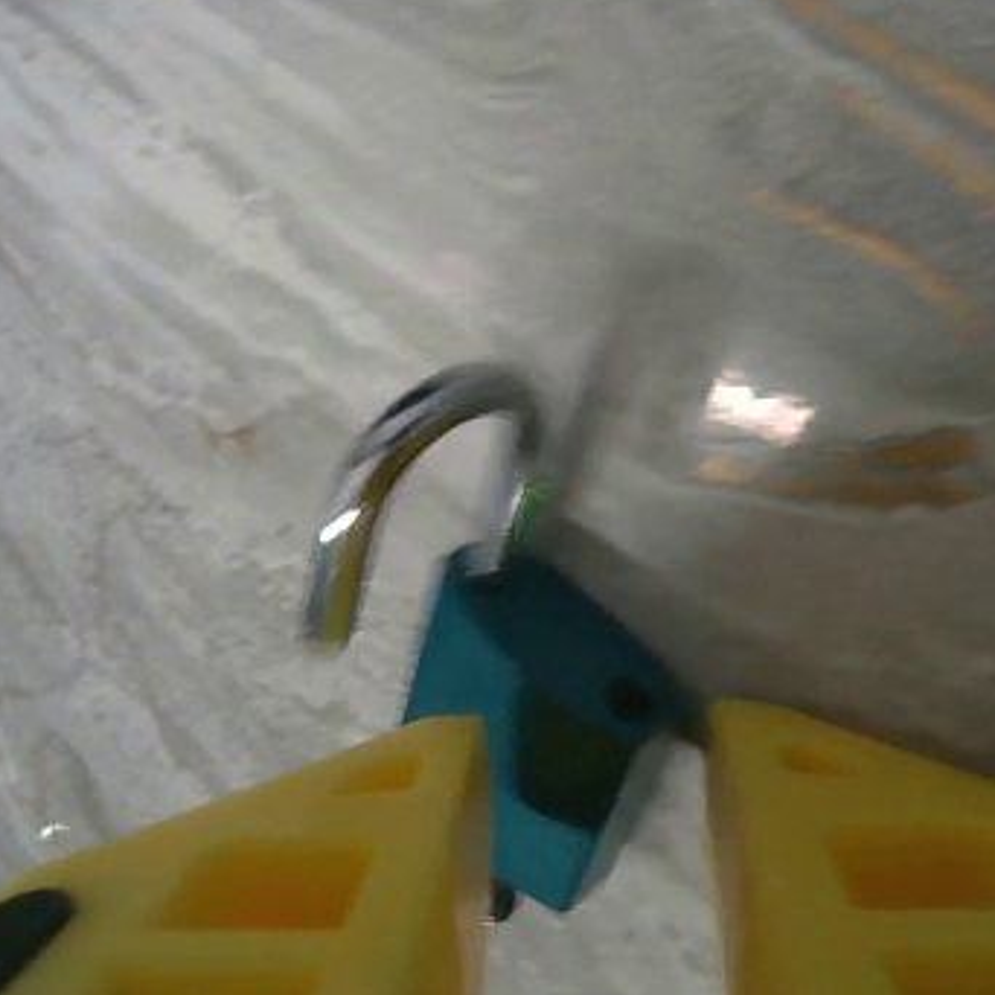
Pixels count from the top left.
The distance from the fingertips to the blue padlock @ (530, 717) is 0.7 centimeters.
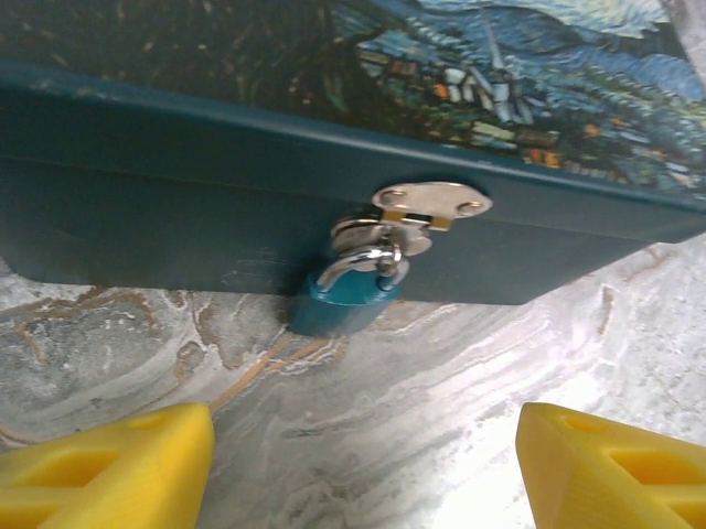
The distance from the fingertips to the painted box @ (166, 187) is 6.2 centimeters.
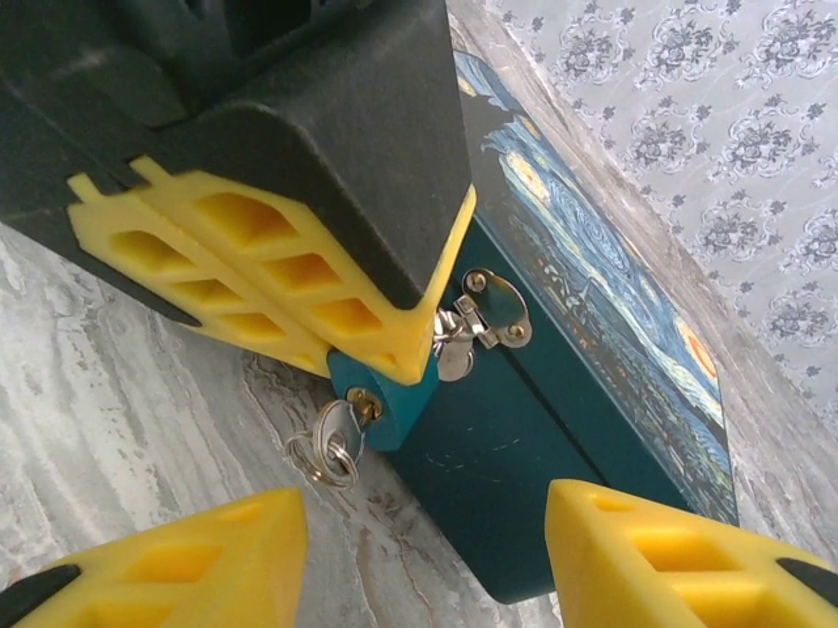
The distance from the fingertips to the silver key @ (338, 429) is 2.2 centimeters.
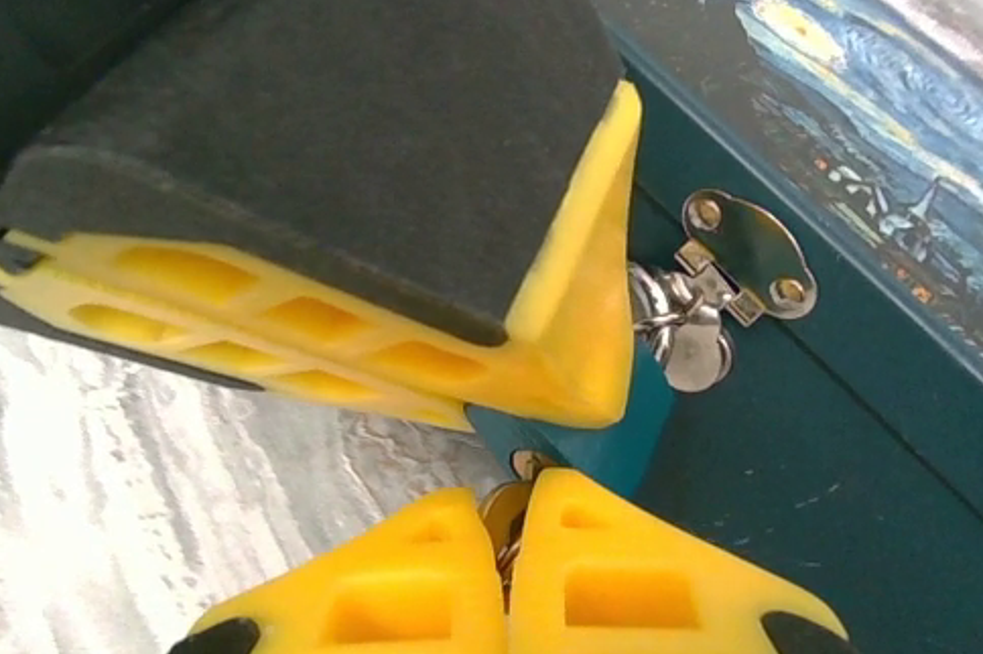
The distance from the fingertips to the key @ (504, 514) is 1.1 centimeters.
